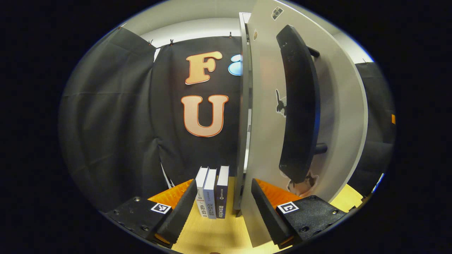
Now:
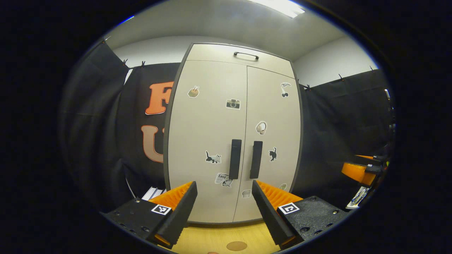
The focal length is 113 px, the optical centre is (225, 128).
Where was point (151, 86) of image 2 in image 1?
[188, 58]
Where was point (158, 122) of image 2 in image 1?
[202, 92]
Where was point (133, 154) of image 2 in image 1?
[171, 132]
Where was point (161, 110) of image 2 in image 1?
[204, 79]
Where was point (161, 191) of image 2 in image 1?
[215, 170]
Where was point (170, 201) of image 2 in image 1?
on the gripper
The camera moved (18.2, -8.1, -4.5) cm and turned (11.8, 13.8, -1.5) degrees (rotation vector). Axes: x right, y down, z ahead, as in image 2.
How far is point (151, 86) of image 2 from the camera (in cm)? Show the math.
Same point in image 1: (188, 58)
Lens distortion: too large to triangulate
Estimated depth: about 73.9 cm
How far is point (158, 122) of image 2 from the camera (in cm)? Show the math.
Same point in image 1: (202, 92)
Lens distortion: too large to triangulate
Estimated depth: about 71.6 cm
